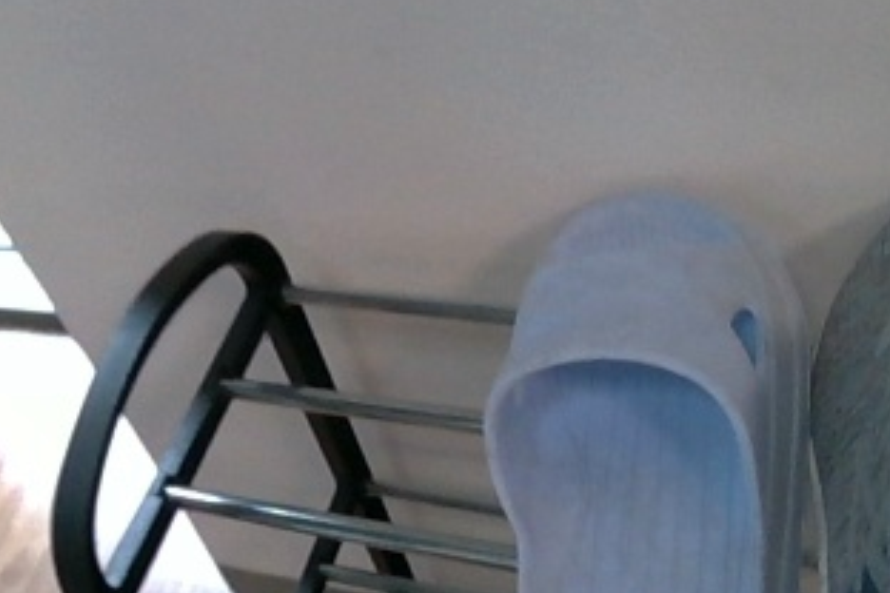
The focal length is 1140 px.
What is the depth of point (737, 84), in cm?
39.2
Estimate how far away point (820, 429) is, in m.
0.369
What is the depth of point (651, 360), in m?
0.355
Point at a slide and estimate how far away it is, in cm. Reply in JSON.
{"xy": [651, 540], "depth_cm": 37.4}
